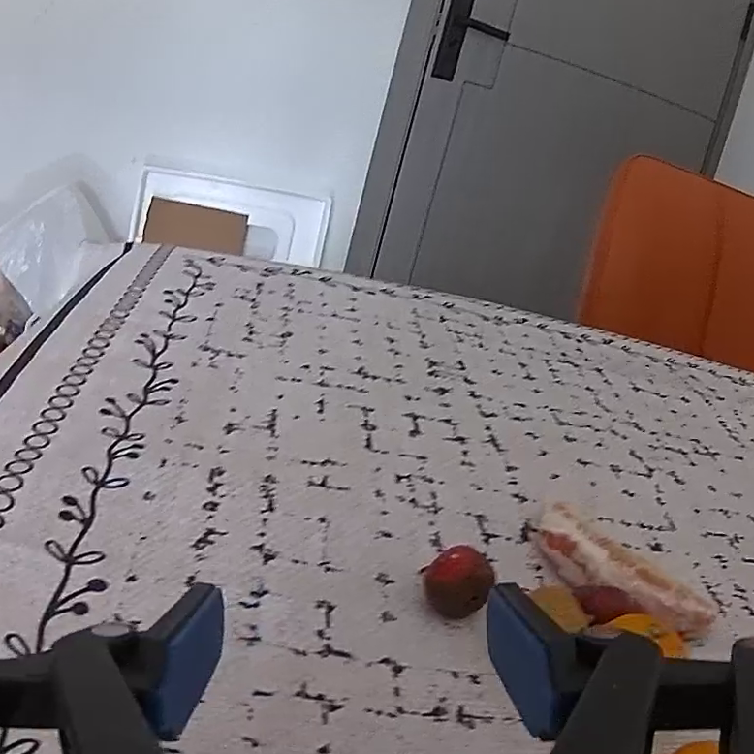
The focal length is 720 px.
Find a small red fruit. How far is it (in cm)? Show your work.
Pixel: (460, 578)
Opposite edges: (431, 604), (487, 559)
Apparent size = √((487 − 431)² + (604 − 559)²) = 72 px
True size ≈ 2.4 cm
Distance from the camera = focal length × true size ÷ apparent size = 720 × 2.4 ÷ 72 = 24.0 cm
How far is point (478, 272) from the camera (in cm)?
180.5
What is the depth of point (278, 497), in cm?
27.7
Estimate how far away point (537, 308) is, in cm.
185.7
